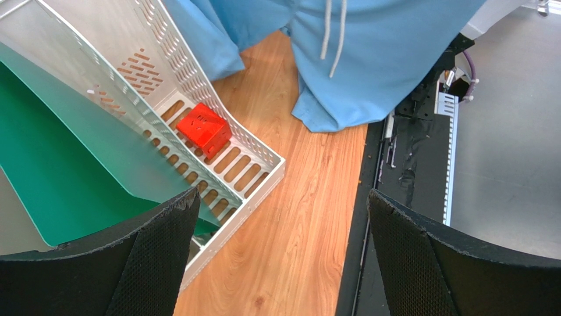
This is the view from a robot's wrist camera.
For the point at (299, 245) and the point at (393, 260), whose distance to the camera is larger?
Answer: the point at (299, 245)
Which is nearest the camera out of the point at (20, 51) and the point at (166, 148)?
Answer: the point at (20, 51)
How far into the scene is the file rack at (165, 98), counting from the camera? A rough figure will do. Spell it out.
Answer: fifty-two centimetres
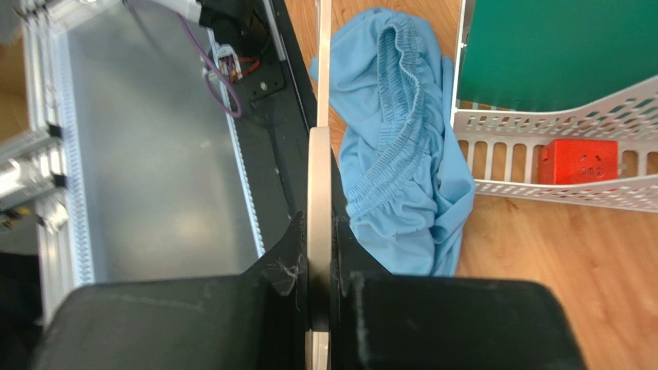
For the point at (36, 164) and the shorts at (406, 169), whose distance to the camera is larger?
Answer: the point at (36, 164)
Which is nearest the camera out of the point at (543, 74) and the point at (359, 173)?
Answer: the point at (543, 74)
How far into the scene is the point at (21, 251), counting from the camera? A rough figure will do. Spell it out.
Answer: sixty-eight centimetres
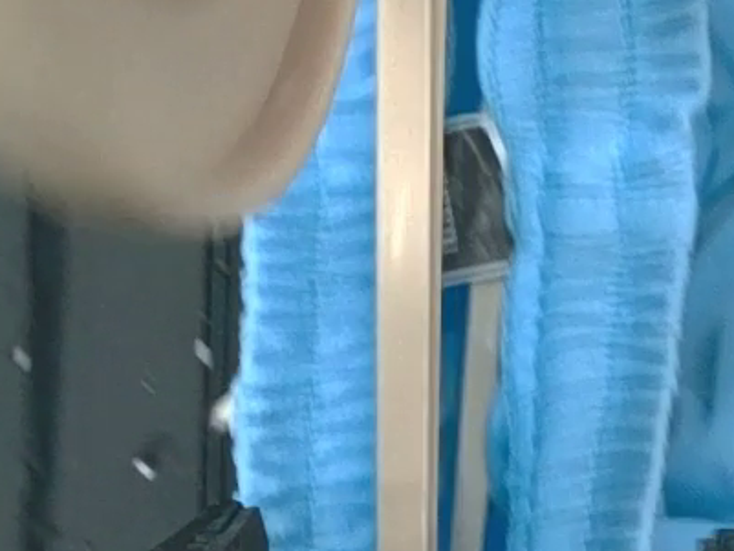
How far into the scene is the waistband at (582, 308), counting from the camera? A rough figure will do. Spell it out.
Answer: seventeen centimetres
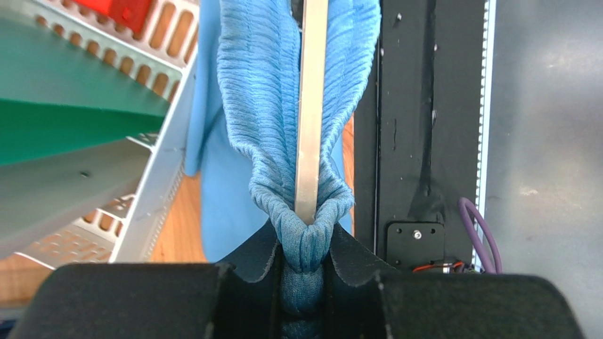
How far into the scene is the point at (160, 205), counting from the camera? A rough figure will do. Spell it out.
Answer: thirty-six centimetres
